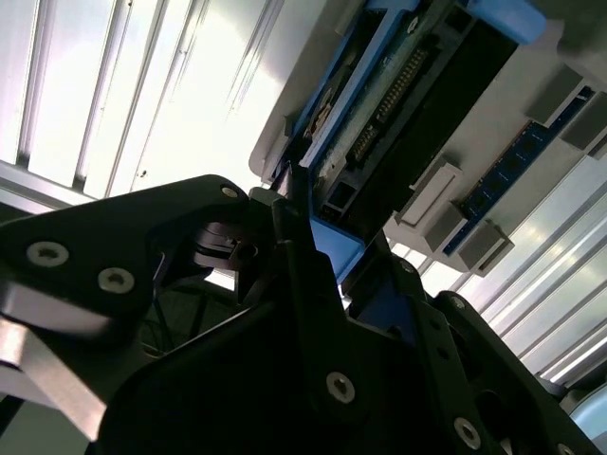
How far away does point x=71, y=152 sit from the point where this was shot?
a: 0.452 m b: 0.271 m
b: 0.271 m
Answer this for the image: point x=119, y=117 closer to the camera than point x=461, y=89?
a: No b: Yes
a: No
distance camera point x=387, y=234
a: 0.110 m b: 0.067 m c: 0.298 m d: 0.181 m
c: 0.298 m
